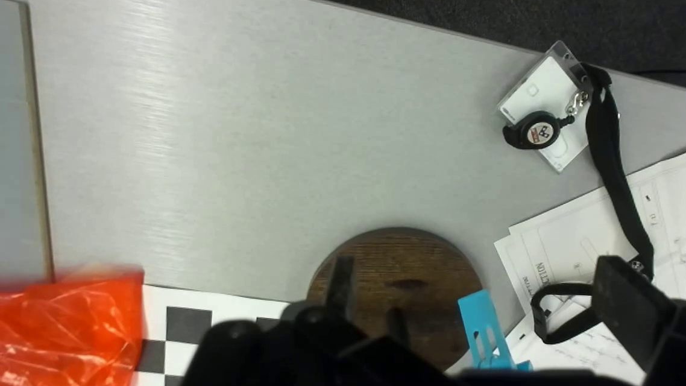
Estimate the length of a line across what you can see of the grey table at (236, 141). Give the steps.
Actual size ≈ 46.0 cm
Edges: (41, 118), (597, 186)
Size in pixels = √((597 − 41)² + (186 − 118)²) = 560 px
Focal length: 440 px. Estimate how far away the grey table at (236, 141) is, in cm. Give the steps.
Depth = focal length × actual size / size in pixels = 440 × 46.0 / 560 = 36.1 cm
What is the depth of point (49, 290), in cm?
37.7
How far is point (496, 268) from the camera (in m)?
0.418
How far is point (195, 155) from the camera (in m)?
0.356
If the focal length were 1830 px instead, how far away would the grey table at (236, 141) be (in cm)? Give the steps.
Depth = focal length × actual size / size in pixels = 1830 × 46.0 / 560 = 150.3 cm
